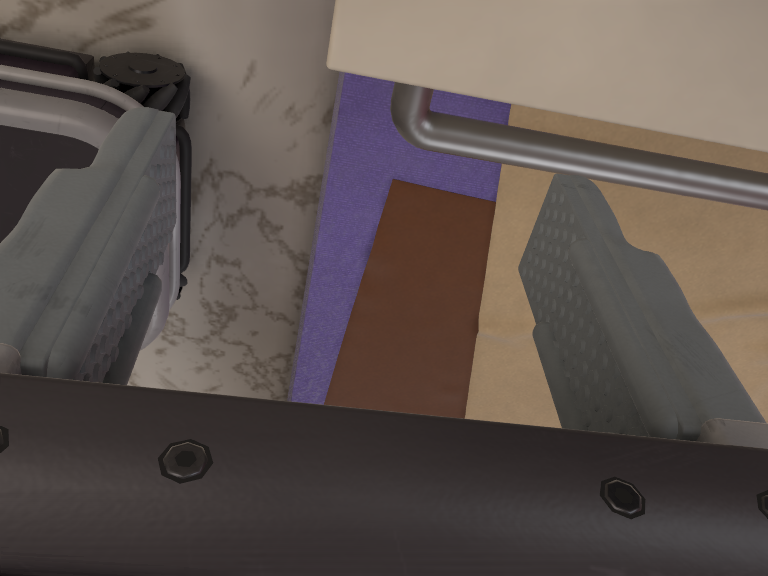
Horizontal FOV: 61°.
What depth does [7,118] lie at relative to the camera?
2.395 feet

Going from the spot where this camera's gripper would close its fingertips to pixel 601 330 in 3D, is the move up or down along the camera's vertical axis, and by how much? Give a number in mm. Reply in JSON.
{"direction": "down", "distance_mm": 29}

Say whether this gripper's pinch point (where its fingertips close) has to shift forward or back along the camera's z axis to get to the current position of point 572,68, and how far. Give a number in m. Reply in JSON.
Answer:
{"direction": "forward", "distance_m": 0.081}

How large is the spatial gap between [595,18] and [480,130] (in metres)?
0.085

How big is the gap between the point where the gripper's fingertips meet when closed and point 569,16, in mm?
120

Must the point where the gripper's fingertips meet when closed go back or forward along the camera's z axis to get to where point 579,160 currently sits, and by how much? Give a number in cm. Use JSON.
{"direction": "forward", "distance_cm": 15.5}

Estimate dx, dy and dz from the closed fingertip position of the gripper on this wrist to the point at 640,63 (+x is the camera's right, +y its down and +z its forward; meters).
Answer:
(0.096, -0.058, 0.080)

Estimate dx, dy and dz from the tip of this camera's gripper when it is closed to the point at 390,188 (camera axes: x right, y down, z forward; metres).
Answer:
(0.013, -0.097, 0.622)

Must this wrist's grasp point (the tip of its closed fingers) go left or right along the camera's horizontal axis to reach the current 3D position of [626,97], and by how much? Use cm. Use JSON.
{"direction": "right", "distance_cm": 9.4}

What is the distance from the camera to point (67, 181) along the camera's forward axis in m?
0.109

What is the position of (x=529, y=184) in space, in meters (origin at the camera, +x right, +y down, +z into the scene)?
(0.172, -0.123, 0.775)

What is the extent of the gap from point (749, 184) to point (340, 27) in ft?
0.717

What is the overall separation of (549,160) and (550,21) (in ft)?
0.303

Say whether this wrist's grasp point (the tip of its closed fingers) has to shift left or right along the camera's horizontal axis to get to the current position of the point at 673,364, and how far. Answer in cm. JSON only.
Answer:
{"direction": "right", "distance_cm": 5.0}

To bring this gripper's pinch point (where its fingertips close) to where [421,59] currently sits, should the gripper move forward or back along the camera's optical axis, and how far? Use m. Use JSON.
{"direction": "forward", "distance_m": 0.078}

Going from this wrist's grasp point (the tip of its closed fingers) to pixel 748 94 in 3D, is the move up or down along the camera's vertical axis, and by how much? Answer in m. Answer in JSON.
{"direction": "up", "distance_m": 0.050}

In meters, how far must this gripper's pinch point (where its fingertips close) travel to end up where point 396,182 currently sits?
0.626

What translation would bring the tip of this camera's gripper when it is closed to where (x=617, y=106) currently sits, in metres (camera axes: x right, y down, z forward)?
(0.091, -0.046, 0.090)

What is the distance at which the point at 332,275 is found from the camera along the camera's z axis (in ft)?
2.811

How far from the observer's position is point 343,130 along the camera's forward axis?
72.9 cm
